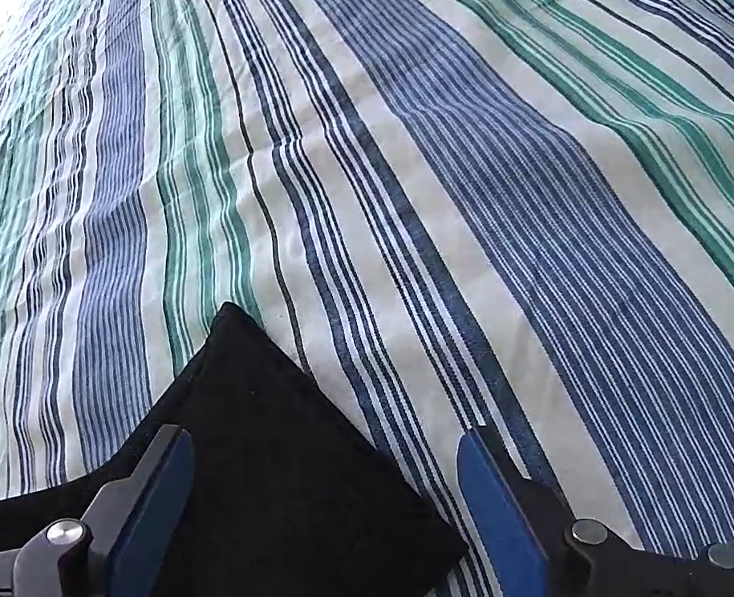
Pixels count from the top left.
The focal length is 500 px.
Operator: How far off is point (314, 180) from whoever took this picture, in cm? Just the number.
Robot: 22.1
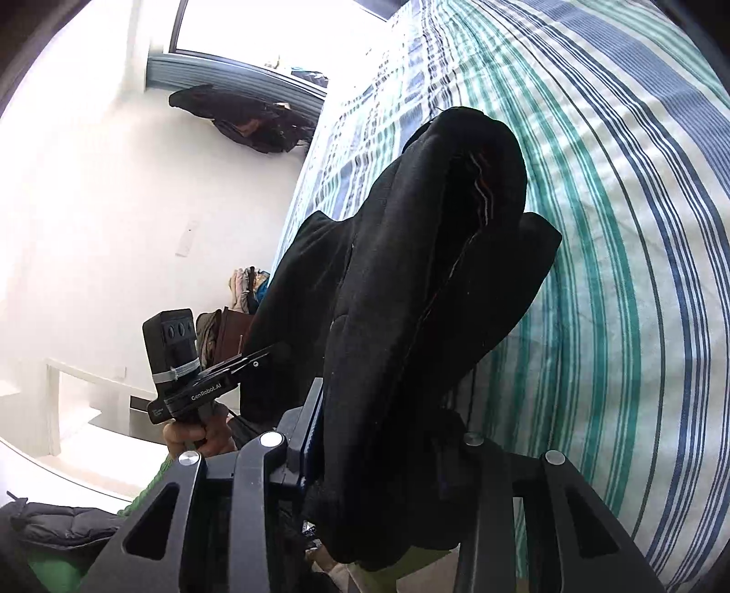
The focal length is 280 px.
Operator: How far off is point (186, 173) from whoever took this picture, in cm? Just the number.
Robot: 171.3
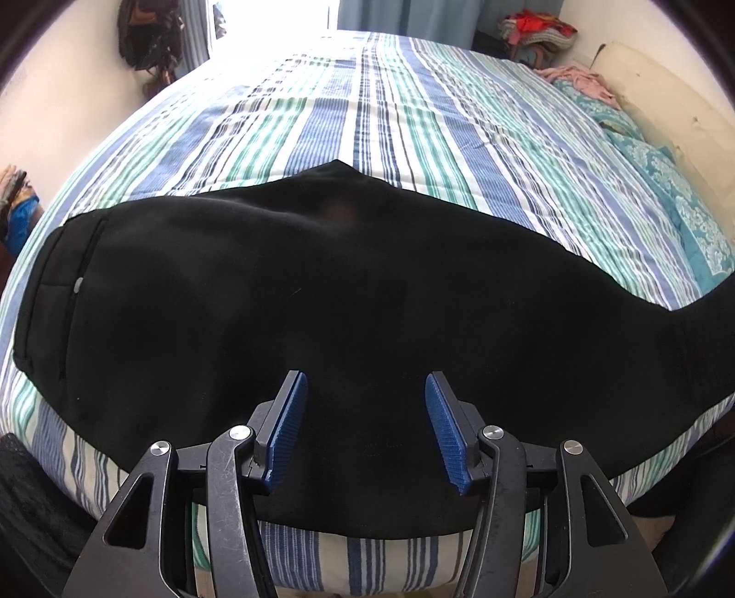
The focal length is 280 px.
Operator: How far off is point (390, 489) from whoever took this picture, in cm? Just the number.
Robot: 11.7
